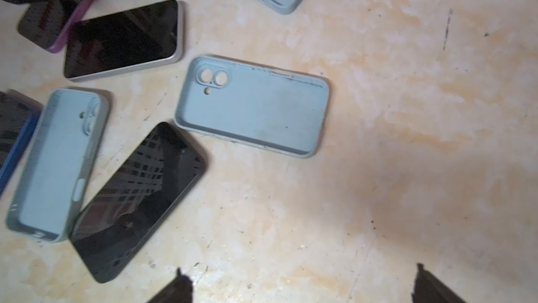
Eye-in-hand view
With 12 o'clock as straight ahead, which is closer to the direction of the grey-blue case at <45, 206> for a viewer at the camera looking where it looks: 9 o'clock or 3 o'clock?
9 o'clock
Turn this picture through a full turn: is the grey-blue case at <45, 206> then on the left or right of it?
left
